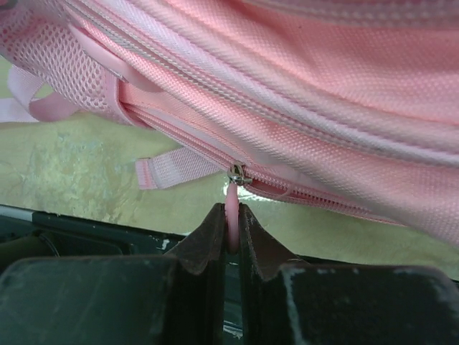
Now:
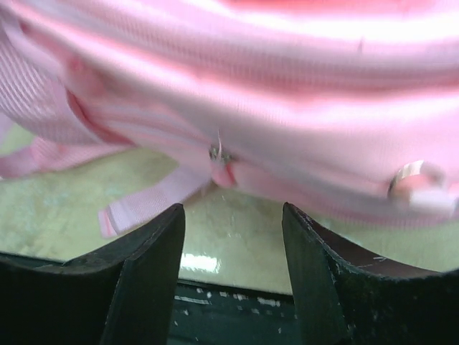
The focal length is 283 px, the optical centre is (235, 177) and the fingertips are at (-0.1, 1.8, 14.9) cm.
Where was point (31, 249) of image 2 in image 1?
[112, 216]
